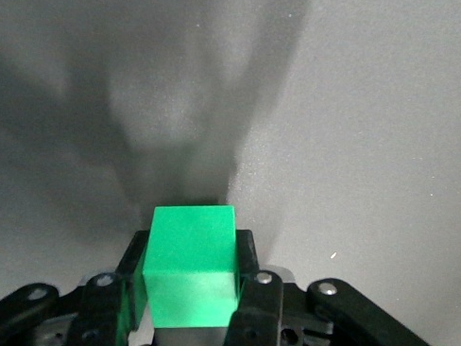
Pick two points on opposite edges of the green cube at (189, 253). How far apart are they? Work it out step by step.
Physical span ≈ 4.9 cm
Edges: (188, 206), (191, 328)
Apparent span = √((191 − 188)² + (328 − 206)²) = 122 px
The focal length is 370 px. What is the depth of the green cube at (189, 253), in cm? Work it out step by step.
Depth = focal length × physical span ÷ apparent span = 370 × 4.9 ÷ 122 = 14.9 cm
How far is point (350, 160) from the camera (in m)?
0.18
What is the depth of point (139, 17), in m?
0.13
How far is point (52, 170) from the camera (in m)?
0.16
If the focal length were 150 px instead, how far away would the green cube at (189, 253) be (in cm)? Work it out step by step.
Depth = focal length × physical span ÷ apparent span = 150 × 4.9 ÷ 122 = 6.0 cm
